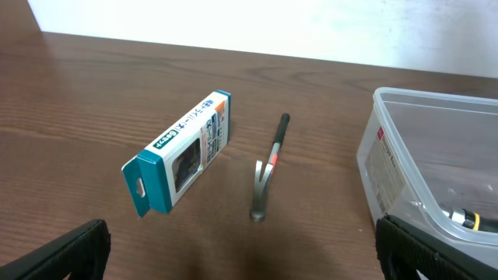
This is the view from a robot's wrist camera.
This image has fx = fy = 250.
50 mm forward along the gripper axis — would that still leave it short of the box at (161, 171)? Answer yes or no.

yes

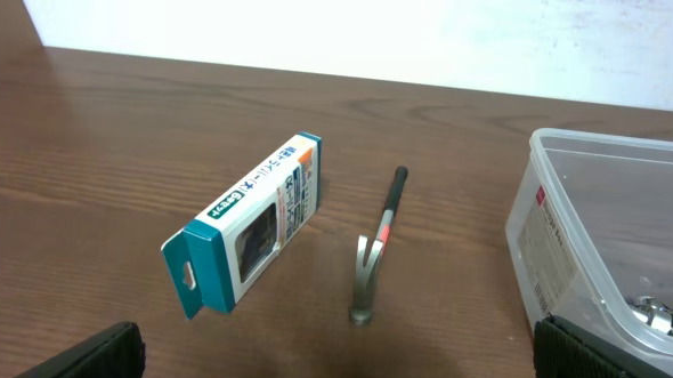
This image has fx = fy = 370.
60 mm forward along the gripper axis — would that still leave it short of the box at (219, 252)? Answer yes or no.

yes

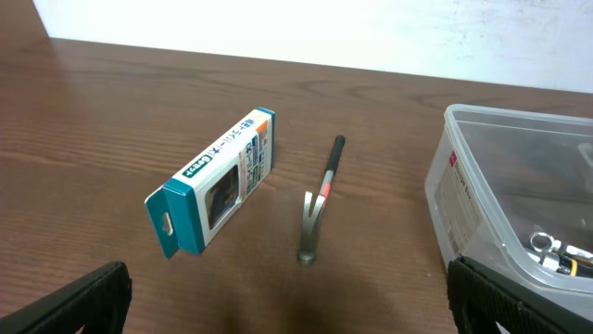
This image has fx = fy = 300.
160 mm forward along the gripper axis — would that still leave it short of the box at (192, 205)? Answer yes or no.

no

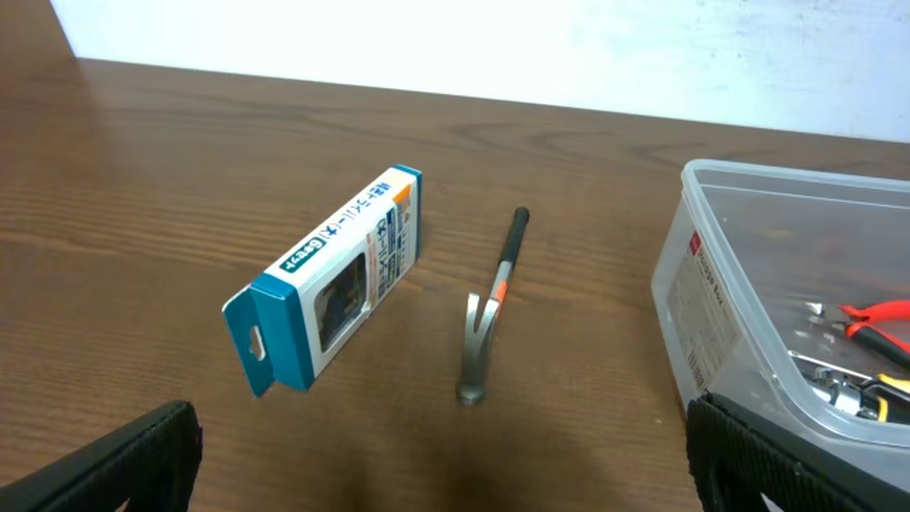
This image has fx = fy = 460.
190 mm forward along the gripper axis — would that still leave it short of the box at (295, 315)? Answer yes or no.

no

